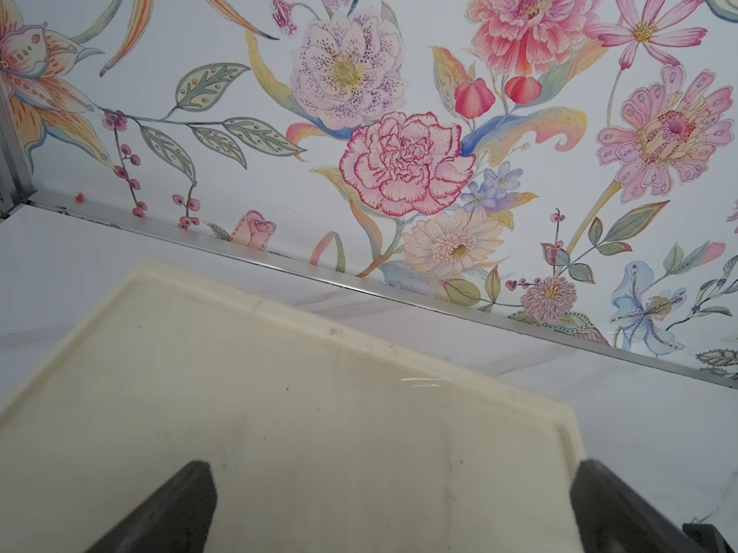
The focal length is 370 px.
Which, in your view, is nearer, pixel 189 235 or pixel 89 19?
pixel 89 19

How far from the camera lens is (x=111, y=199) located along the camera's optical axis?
1.621 feet

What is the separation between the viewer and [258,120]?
0.421 metres

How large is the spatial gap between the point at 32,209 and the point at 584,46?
0.613 metres

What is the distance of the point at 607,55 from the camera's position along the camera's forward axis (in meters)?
0.357

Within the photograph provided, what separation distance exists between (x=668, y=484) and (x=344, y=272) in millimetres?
483

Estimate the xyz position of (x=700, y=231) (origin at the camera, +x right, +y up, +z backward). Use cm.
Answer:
(46.0, 5.8, -47.8)

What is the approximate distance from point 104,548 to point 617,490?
0.101 m

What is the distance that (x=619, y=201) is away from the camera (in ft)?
1.504

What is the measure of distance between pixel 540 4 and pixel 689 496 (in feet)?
1.797

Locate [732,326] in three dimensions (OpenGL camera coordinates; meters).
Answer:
(0.619, -0.079, -0.582)

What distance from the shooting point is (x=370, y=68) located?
14.99 inches

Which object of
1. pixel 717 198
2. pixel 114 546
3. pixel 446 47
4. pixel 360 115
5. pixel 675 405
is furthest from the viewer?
pixel 675 405

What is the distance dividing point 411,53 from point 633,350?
1.962ft

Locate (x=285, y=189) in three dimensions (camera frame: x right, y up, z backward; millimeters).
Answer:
(-102, 101, -471)

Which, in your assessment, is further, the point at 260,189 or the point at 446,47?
the point at 260,189

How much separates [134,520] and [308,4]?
0.394m

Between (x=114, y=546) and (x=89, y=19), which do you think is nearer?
(x=114, y=546)

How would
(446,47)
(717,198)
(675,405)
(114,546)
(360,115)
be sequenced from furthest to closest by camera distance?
(675,405) > (717,198) > (360,115) > (446,47) > (114,546)

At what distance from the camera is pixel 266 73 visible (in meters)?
0.390

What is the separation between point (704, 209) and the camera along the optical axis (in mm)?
458

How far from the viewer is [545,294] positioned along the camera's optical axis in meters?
0.563

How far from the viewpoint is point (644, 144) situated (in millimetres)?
410
